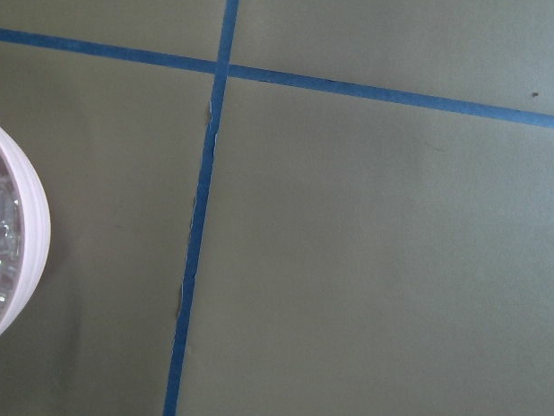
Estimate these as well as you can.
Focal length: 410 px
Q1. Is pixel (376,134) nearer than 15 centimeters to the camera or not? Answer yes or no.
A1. no

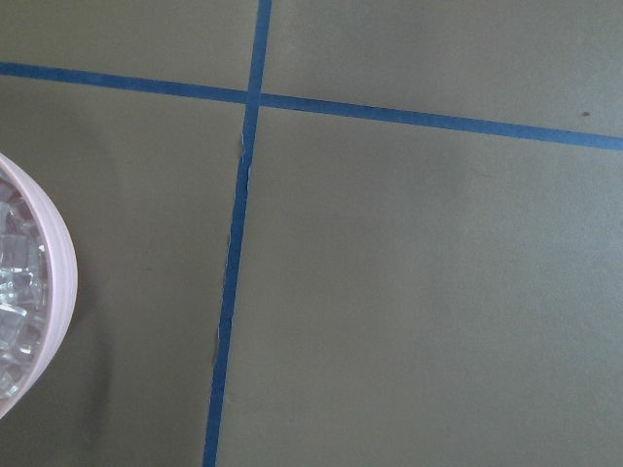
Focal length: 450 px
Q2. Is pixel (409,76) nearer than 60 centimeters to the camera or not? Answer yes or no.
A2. yes

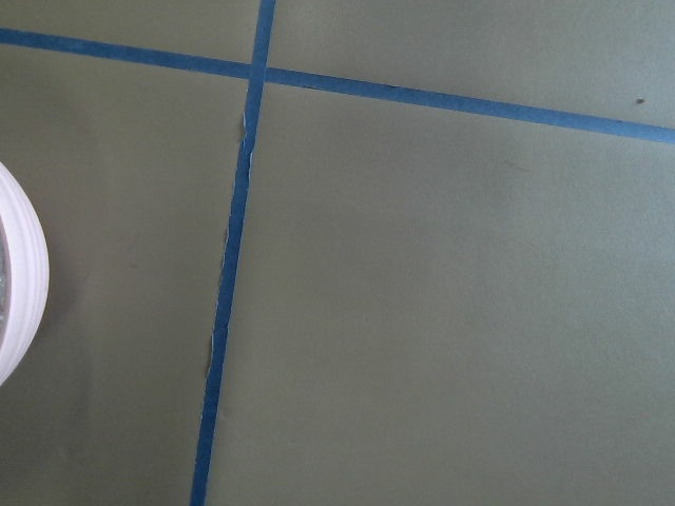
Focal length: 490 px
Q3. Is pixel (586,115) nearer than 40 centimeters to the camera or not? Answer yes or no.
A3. yes

